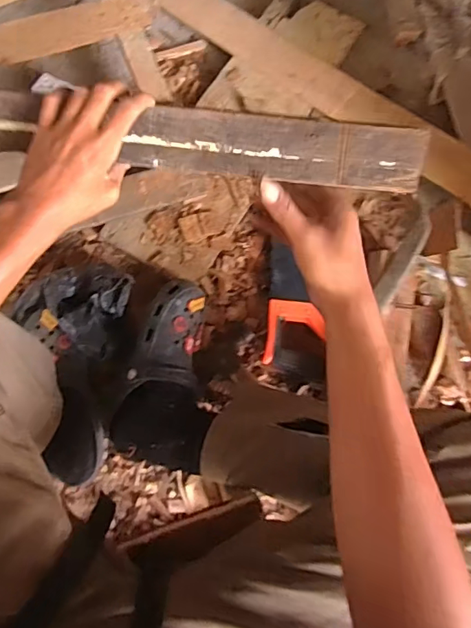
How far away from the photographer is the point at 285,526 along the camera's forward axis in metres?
0.60

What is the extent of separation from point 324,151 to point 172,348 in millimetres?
388

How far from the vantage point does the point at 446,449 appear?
58.4 centimetres

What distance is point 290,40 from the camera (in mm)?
895

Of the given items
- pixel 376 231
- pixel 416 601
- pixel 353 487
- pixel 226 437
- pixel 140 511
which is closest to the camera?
pixel 416 601

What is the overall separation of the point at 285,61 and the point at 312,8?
14.9 cm

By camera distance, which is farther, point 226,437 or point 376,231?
point 376,231

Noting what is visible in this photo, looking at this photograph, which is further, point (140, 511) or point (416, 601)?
point (140, 511)

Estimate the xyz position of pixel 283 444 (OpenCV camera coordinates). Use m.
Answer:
(0.049, 0.146, 0.680)

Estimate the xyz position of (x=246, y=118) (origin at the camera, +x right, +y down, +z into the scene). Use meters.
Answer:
(0.008, -0.179, 0.411)

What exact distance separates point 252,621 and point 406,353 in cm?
45.7

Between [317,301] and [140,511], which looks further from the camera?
[140,511]

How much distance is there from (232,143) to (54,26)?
501mm

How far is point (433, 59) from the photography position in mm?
926

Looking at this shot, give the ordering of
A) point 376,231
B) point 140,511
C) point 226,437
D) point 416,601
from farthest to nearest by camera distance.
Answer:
point 376,231 → point 140,511 → point 226,437 → point 416,601

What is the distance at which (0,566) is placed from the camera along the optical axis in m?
0.41

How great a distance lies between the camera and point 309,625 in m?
0.49

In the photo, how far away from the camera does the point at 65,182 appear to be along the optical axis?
36.8 cm

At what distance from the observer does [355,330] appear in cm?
44.0

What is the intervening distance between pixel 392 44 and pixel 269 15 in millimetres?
258

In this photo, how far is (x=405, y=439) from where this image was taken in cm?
43.3

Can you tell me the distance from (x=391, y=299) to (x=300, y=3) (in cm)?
62.2

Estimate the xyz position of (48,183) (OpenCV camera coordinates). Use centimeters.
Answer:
(-15.5, -11.0, 36.5)
